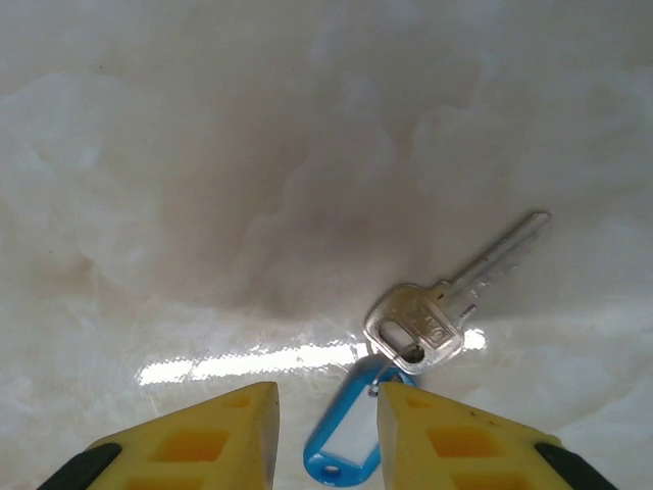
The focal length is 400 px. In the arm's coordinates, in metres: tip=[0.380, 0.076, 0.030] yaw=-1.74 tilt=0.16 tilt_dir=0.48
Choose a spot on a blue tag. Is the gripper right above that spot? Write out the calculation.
Blue tag: at (347, 449)
Where the gripper would land: (335, 353)
Error right in the picture ≈ 0.004 m
Error up in the picture ≈ -0.035 m
Picture right, in the arm's axes = (cos(yaw), sin(yaw)) = (cos(-1.74), sin(-1.74)) = (-0.168, -0.986)
Picture up, in the arm's axes = (-sin(yaw), cos(yaw)) = (0.986, -0.168)
Move = error right × picture right + error up × picture up = 0.004 × (-0.168, -0.986) + (-0.035) × (0.986, -0.168) = (-0.035, 0.002) m
New position = tip + move = (0.380, 0.076) + (-0.035, 0.002) = (0.345, 0.078) m
Length of the move = √((-0.035)² + 0.002²) = 0.035 m
Lined up (within 0.02 m)? 0.035 ≥ 0.02, so no
